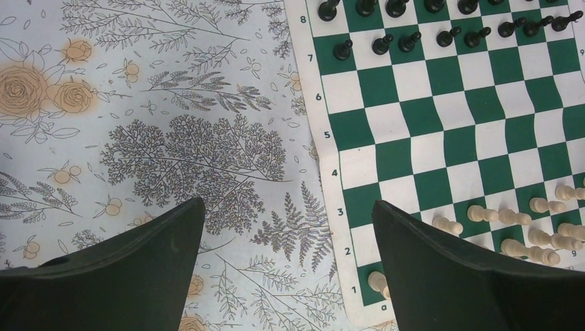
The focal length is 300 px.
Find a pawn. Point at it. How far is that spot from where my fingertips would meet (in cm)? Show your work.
Where the fingertips would meet: pixel (289, 206), depth ≈ 14.9 cm
Pawn: pixel (480, 214), depth ≈ 28.5 cm
Forward = object depth - fingertip depth = 28.5 - 14.9 = 13.6 cm
Right of the fingertips ≈ 18.3 cm
Down from the fingertips ≈ 2.5 cm
Total distance = sqrt(forward^2 + right^2 + down^2) = sqrt(13.6^2 + 18.3^2 + 2.5^2) = 22.9 cm
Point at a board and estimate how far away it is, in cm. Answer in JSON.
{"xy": [448, 131], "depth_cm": 29.6}
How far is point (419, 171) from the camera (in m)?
0.29
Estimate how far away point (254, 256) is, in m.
0.27
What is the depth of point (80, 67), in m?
0.25
